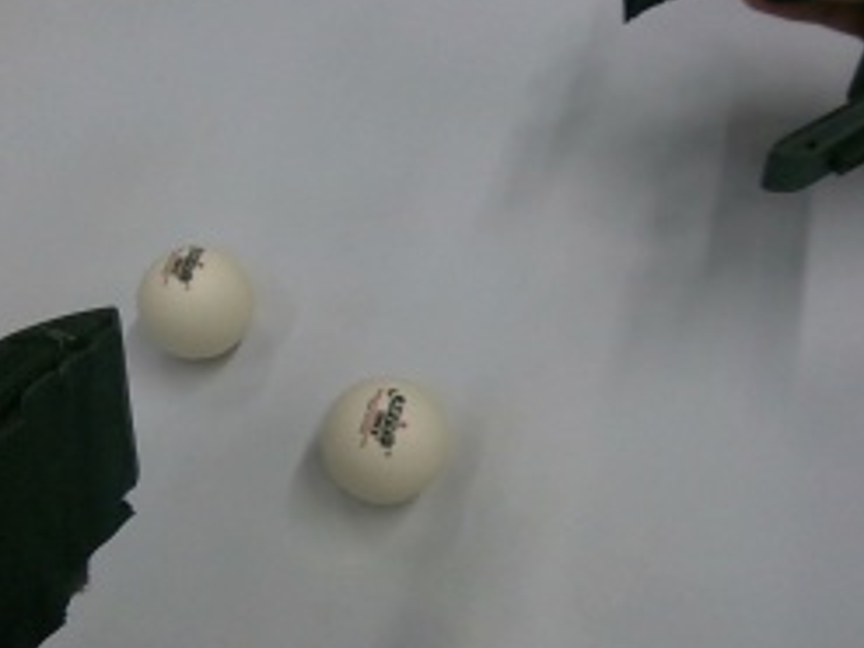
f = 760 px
Imagine wiping the image blank with a sideways stroke beginning at the left border. Does the white ball at pixel column 194, row 299 vanish ahead of the centre point?
A) yes B) no
Answer: A)
After rotating the photo 90 degrees counterclockwise, is the white ball at pixel column 194, row 299 lower or higher than the table tennis ball at pixel column 386, row 432?
A) lower B) higher
Answer: A)
